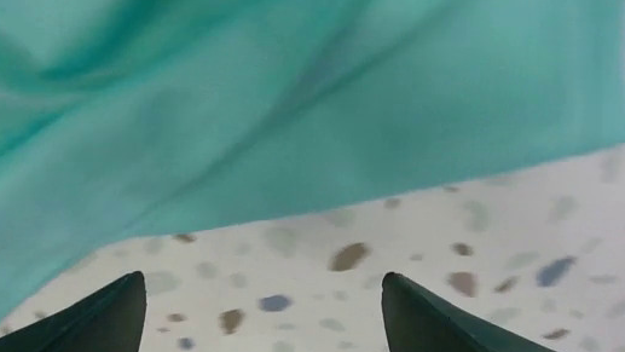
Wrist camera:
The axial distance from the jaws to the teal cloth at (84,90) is 6.6 centimetres.
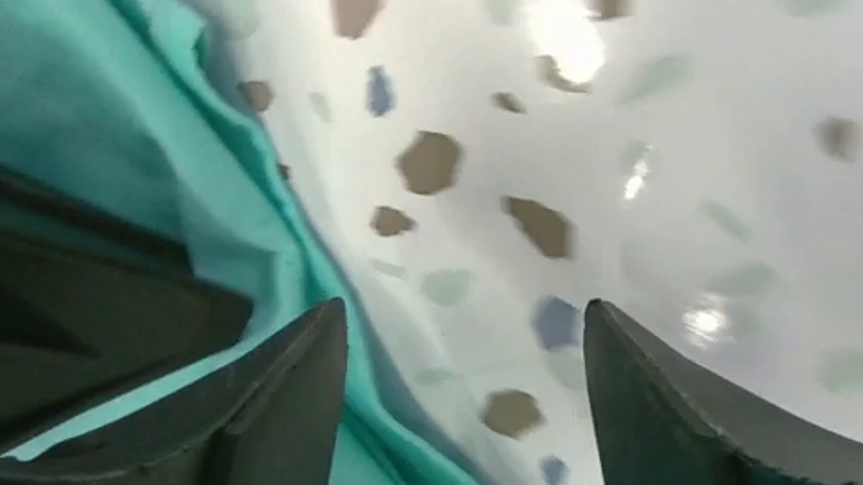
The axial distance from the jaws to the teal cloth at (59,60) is 5.7 centimetres.
